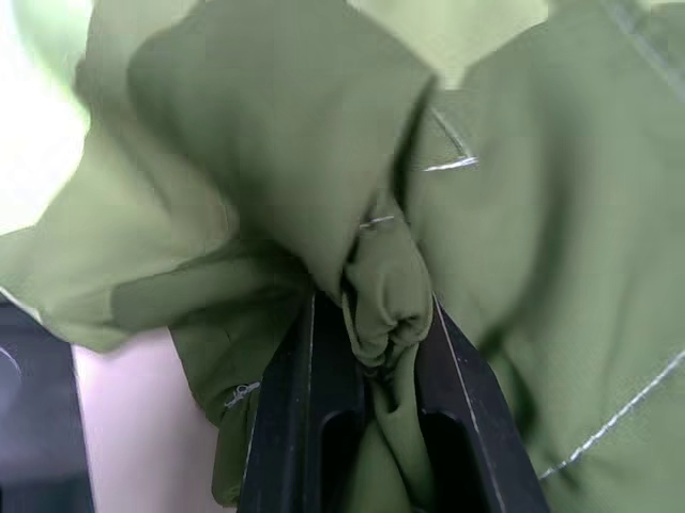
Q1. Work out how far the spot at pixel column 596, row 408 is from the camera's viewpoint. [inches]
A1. 3

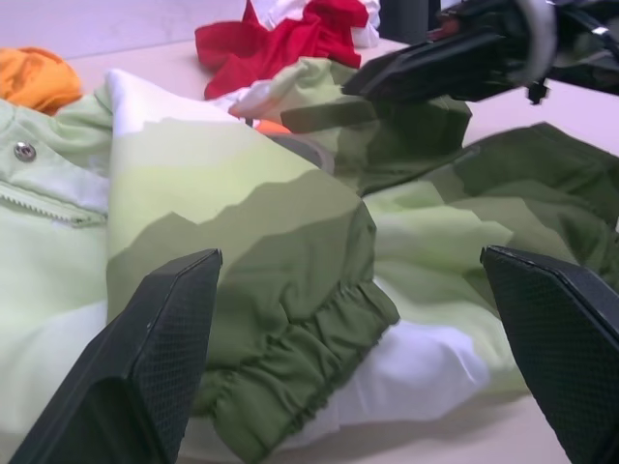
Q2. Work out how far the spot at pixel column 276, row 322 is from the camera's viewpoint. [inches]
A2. 5

